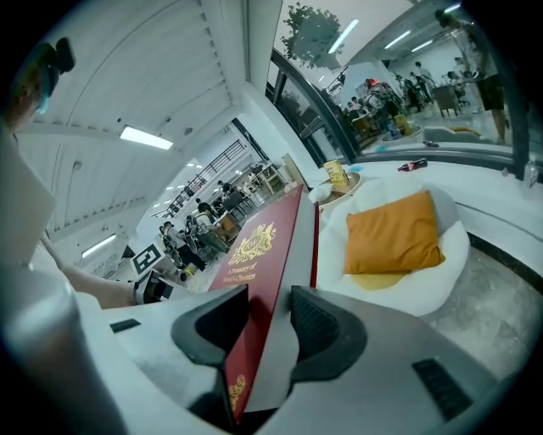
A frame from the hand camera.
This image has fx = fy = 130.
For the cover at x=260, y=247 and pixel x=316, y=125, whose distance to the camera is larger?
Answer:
pixel x=316, y=125
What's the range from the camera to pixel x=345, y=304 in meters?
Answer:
0.06m
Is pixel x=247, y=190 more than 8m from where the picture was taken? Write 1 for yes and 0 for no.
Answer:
0
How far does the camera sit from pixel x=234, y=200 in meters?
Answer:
3.86m
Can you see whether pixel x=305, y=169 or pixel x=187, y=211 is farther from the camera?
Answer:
pixel x=187, y=211
